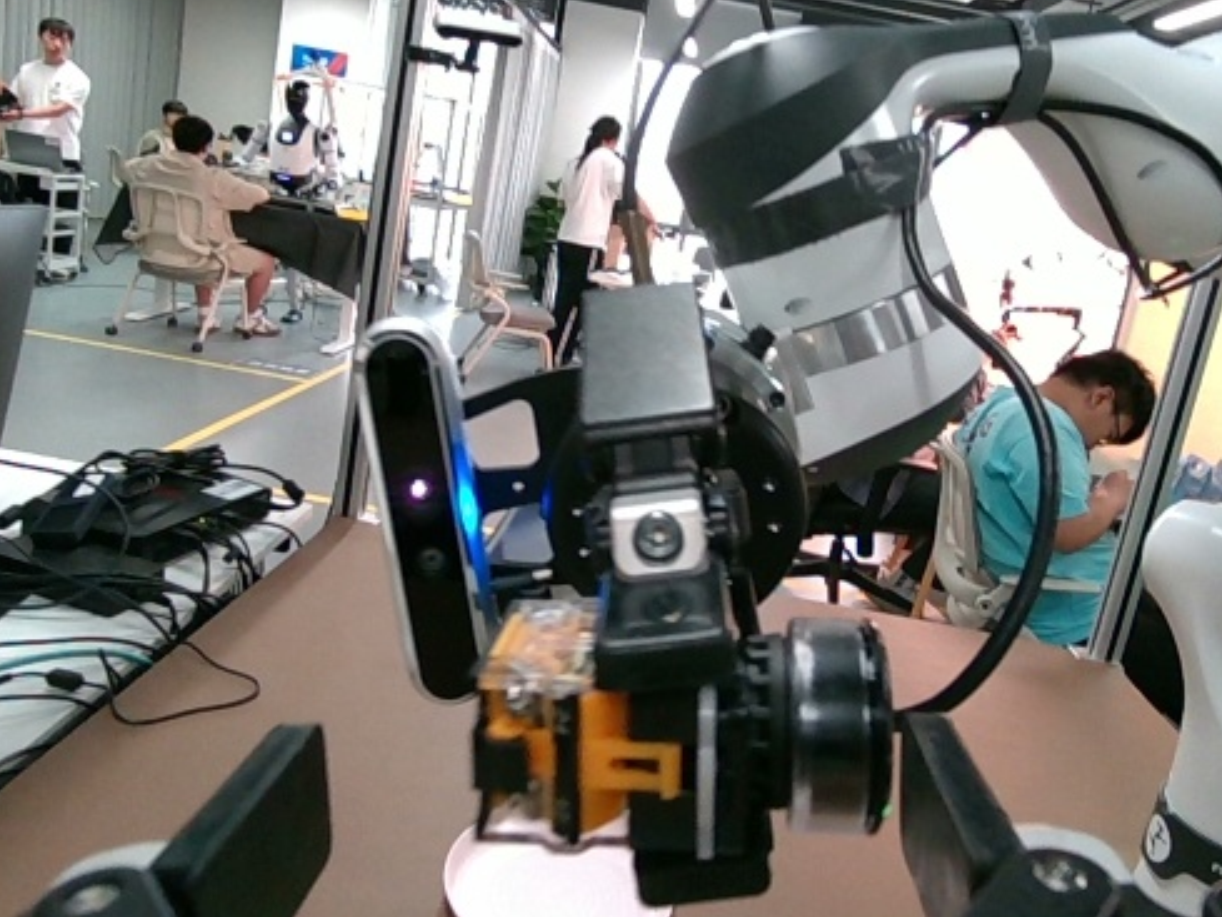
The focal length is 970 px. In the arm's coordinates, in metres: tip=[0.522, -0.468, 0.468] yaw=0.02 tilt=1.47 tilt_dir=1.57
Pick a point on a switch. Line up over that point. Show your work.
Switch: at (620, 748)
Where the gripper would land: (619, 736)
Offset right in the picture ≈ 0.000 m
Offset up in the picture ≈ -0.006 m
Picture right, in the arm's axes = (cos(yaw), sin(yaw)) = (cos(0.02), sin(0.02)) = (1.000, 0.020)
Picture up, in the arm's axes = (-sin(yaw), cos(yaw)) = (-0.020, 1.000)
Move = offset right × picture right + offset up × picture up = 0.000 × (1.000, 0.020) + (-0.006) × (-0.020, 1.000) = (0.000, -0.006) m
Goal = tip + move = (0.522, -0.468) + (0.000, -0.006) = (0.522, -0.474) m
Length of the move = √(0.000² + (-0.006)²) = 0.006 m
Lined up before the move (within 0.02 m)? 0.006 < 0.02, so yes
